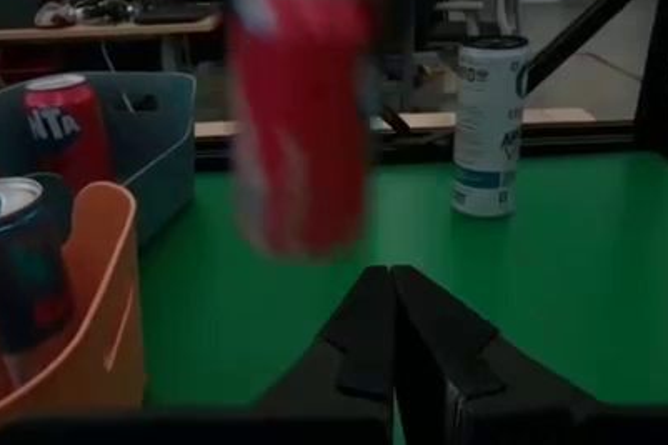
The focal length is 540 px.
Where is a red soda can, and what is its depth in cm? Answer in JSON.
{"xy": [60, 102], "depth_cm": 47.4}
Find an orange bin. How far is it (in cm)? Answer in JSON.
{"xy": [94, 377], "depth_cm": 20.4}
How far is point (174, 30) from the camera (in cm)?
212.8
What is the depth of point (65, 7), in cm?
224.9
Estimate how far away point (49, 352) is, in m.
0.265
